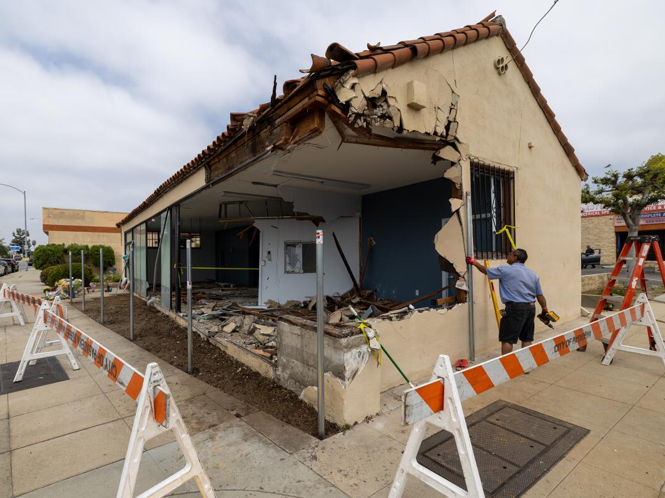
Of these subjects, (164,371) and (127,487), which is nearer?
(127,487)

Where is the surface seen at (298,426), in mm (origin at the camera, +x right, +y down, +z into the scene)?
(-343, 1749, 3441)

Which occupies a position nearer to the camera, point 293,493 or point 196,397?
point 293,493

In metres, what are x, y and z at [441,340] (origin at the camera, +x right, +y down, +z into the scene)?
(1.44, 1.22, 4.70)

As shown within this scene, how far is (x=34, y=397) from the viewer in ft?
13.9

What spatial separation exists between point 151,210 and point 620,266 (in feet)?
39.1

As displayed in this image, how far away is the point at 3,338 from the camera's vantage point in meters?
7.36

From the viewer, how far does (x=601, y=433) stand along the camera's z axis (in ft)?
10.7

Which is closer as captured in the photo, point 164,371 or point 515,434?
point 515,434

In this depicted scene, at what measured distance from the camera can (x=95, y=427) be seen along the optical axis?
11.4ft

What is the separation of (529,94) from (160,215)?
10.1 m

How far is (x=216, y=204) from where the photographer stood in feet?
32.2

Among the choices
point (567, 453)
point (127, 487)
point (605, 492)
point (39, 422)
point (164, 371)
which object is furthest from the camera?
point (164, 371)

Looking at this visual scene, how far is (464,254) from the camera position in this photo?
5.06 metres

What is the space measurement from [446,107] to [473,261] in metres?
2.13

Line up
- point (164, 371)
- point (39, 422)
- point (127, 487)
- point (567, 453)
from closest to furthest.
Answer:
point (127, 487) < point (567, 453) < point (39, 422) < point (164, 371)

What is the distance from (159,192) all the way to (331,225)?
4.89 meters

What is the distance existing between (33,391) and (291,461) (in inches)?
153

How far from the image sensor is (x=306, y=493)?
97.0 inches

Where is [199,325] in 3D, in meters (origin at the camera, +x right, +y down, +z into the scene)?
(-2.70, 1.56, 7.01)

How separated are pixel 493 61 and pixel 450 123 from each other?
1.93 m

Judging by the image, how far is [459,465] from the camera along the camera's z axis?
2.79m

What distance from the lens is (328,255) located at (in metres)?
9.18
